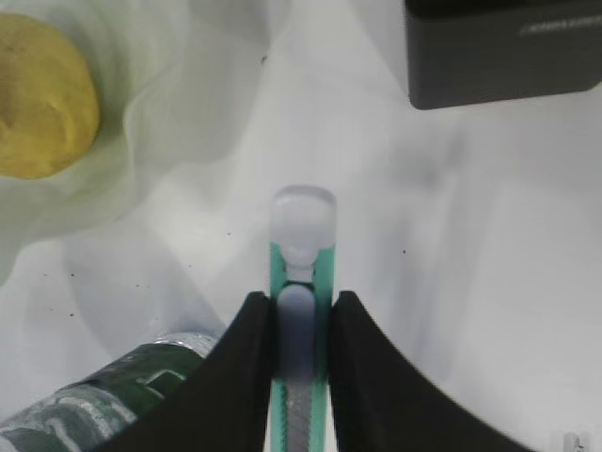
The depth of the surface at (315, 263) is 0.10 m.
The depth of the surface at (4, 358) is 0.27 m.
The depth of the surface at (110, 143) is 0.24 m.
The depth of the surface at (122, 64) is 0.24 m.
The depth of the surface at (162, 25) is 0.22 m.
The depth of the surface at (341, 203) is 0.22 m.
